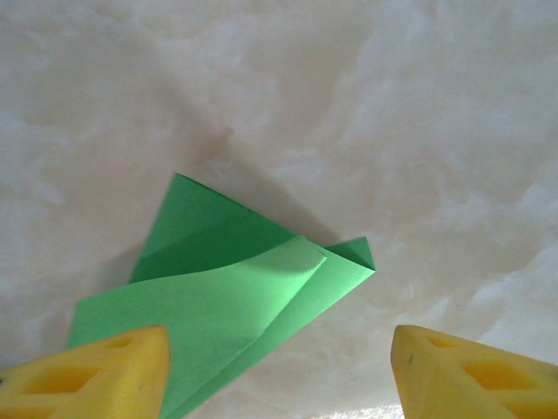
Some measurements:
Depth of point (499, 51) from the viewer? ~120 mm.
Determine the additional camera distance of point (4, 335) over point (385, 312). ~34 mm.
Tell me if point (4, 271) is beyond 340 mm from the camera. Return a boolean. False
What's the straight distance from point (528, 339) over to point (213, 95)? ~149 mm.
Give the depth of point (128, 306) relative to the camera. ~133 mm.
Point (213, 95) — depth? ~141 mm.
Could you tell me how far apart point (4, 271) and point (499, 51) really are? ~229 mm.
